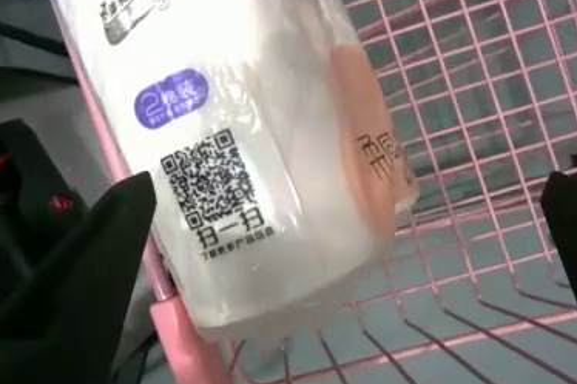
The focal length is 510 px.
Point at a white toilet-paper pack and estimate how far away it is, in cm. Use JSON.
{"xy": [207, 28], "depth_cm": 17.2}
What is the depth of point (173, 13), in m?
0.171
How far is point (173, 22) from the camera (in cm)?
17.2
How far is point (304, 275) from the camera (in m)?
0.182
